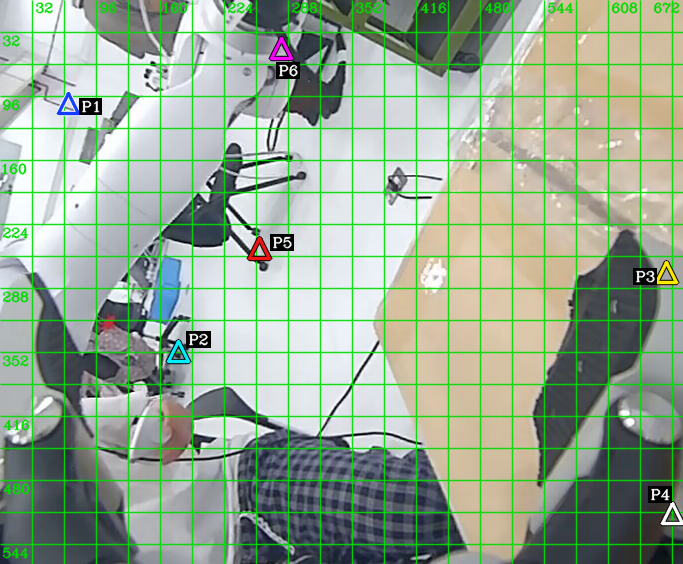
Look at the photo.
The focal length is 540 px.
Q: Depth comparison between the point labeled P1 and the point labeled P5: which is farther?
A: point labeled P1
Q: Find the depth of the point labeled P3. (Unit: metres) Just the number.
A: 0.09
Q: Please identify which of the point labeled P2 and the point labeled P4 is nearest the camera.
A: point labeled P4
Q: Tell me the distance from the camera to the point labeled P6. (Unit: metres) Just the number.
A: 0.39
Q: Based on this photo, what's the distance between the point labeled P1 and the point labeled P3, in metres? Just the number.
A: 5.99
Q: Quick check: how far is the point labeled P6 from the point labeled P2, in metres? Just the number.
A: 4.00
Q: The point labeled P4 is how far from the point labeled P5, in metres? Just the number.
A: 3.17
